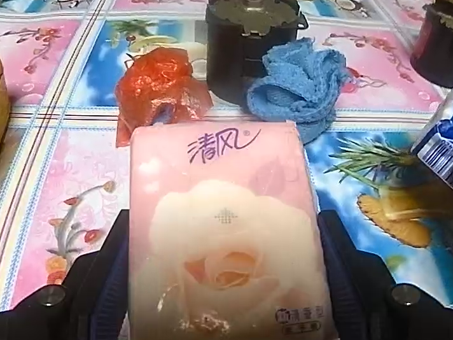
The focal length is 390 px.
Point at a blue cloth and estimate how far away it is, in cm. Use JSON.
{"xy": [301, 86], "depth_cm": 20.9}
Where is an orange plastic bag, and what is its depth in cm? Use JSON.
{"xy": [160, 81], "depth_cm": 22.1}
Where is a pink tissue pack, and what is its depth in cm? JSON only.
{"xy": [227, 265], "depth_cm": 9.8}
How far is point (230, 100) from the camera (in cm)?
26.3
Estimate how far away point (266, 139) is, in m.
0.127
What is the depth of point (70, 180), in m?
0.205
